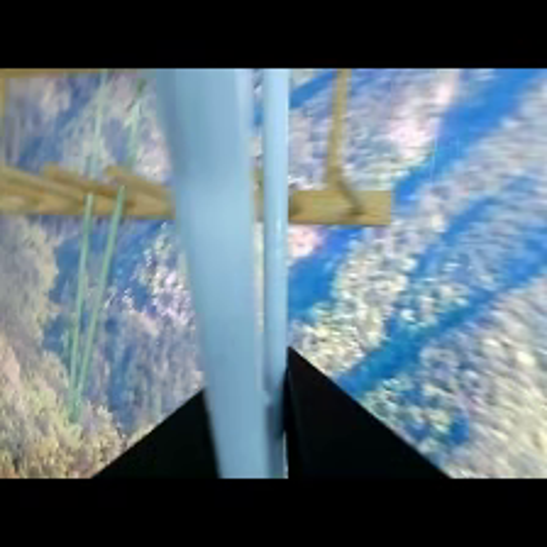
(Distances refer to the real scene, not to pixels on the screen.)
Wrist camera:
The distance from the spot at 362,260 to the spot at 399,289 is 30 mm.
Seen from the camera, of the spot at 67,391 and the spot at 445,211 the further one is the spot at 67,391.
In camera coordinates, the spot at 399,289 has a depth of 364 mm.
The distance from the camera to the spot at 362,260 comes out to 375 mm.
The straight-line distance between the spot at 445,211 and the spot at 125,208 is 217 mm.
